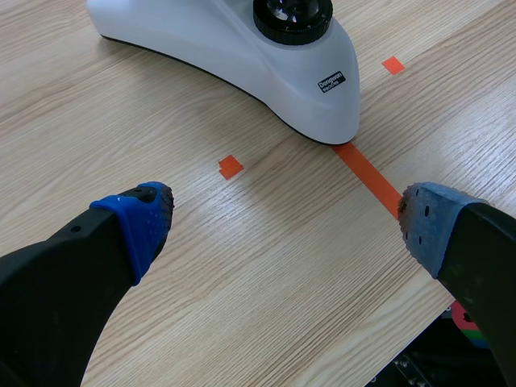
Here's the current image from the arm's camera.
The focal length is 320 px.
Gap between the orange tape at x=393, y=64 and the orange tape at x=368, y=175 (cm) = 10.4
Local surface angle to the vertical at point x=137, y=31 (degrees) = 7
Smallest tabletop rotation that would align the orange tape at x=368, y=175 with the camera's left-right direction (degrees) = 54
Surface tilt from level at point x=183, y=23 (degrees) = 43
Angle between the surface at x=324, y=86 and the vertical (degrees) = 68
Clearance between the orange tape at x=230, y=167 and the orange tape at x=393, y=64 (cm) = 19.5
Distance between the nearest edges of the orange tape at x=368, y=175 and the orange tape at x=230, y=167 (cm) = 8.8
